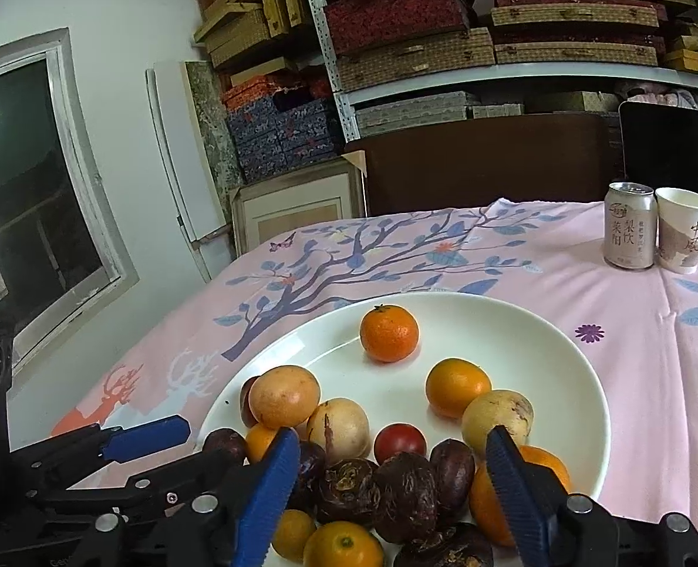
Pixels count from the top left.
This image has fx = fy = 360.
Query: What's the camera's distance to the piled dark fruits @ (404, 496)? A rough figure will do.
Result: around 12 cm
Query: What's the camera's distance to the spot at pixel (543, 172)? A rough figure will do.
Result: around 97 cm
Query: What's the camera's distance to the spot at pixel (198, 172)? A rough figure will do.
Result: around 145 cm
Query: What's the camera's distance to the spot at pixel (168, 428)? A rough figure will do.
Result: around 19 cm
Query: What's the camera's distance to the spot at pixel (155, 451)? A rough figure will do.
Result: around 18 cm
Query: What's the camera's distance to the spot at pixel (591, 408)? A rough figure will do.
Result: around 15 cm
